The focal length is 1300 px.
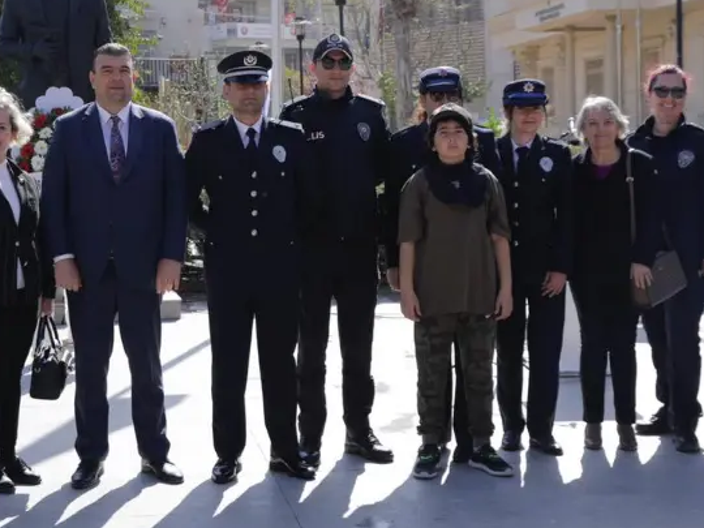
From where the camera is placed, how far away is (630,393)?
6.84 m

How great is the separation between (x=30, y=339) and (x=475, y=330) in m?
2.10

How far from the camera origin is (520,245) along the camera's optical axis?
659 cm

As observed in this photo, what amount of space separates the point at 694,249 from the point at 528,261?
0.91m

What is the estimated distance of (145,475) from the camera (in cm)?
619

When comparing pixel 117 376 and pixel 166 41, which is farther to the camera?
pixel 166 41

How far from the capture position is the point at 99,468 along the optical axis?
6.09 meters

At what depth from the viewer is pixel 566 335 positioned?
28.6 feet

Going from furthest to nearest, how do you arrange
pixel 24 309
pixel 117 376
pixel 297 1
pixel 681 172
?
pixel 297 1, pixel 117 376, pixel 681 172, pixel 24 309

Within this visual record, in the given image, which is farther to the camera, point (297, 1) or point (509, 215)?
point (297, 1)

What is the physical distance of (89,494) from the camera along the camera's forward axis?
586 centimetres

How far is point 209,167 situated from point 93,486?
1.59m

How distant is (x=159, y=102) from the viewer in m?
20.3

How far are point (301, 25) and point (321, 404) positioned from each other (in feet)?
93.5

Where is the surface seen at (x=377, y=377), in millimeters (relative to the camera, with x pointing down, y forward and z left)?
(771, 9006, -166)

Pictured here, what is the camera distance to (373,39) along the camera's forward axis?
1636 inches

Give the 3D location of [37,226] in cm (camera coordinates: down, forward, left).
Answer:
(-17, 596, 147)

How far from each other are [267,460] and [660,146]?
8.52ft

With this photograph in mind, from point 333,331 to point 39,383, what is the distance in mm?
5821

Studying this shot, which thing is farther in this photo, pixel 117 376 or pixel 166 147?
pixel 117 376

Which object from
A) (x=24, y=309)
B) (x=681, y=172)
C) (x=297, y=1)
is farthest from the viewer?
(x=297, y=1)

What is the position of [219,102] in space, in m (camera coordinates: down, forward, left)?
(-2.70, 21.51, 2.20)

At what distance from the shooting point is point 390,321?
12.2 m
